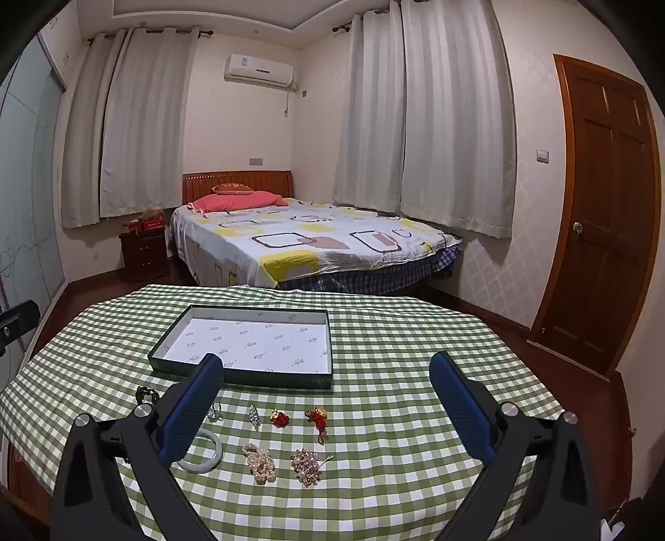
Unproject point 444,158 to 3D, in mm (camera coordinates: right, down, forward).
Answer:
(824, -865, 1447)

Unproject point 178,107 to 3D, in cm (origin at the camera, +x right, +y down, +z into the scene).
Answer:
(-143.4, -175.6, 174.0)

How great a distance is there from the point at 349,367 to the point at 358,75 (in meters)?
2.491

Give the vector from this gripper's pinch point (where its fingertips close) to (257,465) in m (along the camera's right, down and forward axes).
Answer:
(-0.079, 0.173, 0.107)

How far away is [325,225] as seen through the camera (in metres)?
1.405

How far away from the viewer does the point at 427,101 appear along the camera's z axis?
1.406m

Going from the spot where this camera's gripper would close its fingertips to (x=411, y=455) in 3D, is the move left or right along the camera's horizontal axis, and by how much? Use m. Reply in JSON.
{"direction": "right", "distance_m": 0.112}

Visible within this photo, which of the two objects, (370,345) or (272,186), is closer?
(370,345)

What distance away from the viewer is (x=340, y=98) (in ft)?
6.918

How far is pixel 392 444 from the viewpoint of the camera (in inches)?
11.17

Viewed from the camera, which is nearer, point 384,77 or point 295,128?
point 384,77

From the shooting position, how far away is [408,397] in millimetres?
366

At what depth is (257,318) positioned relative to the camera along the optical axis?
56.0 centimetres

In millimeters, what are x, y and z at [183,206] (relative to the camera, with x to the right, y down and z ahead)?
(-1400, -782, 2170)

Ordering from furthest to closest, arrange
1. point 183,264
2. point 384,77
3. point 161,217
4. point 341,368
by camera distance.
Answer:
point 183,264, point 161,217, point 384,77, point 341,368

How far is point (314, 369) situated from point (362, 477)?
0.216 m

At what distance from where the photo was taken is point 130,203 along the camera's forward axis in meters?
1.838

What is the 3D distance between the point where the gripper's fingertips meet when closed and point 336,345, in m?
0.379

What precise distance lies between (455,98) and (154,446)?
2.001 metres

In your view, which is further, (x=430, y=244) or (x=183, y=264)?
(x=183, y=264)

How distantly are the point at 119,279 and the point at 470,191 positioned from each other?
121.77 inches

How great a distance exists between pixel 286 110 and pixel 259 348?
3.196 meters

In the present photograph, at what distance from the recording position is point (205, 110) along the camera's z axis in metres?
2.048

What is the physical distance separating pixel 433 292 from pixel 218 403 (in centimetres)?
180.1

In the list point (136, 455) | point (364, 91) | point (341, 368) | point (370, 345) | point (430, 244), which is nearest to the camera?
point (136, 455)

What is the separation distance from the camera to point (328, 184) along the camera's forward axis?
8.414ft

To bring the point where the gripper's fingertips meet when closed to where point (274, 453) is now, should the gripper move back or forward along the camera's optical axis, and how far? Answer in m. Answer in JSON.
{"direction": "forward", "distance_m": 0.139}
